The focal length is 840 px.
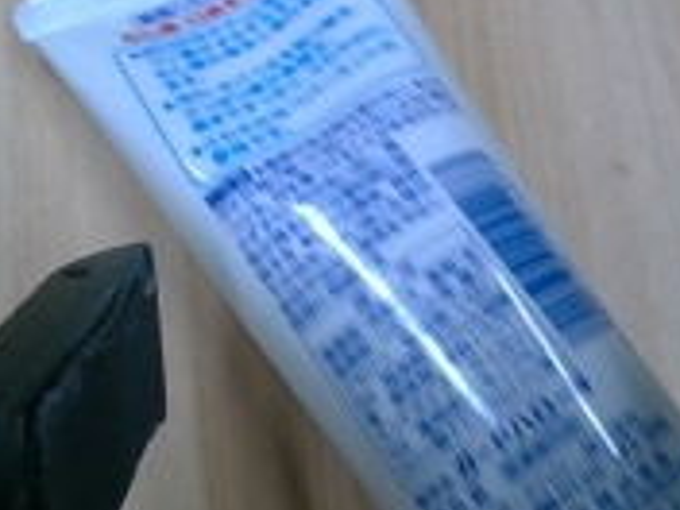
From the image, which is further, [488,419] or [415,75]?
[415,75]

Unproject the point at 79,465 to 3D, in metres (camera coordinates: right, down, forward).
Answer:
(-0.022, 0.018, 0.073)

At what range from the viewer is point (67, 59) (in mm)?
138

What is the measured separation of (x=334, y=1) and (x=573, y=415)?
76mm

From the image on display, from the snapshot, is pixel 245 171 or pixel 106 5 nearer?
pixel 245 171

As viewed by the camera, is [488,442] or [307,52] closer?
[488,442]

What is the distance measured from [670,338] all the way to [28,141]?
114 millimetres

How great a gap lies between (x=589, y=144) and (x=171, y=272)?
7.6 centimetres

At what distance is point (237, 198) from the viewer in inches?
4.71

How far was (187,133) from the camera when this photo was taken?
0.126 metres

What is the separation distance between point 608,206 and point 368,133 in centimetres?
5.0

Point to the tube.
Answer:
(407, 330)

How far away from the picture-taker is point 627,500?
9.8cm

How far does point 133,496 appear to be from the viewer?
0.131 meters

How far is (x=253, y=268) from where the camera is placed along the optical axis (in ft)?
0.386

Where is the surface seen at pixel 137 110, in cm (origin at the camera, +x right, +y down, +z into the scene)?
(-3.1, -2.2, 13.0)

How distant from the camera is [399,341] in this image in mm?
108

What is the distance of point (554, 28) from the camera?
15.4 cm
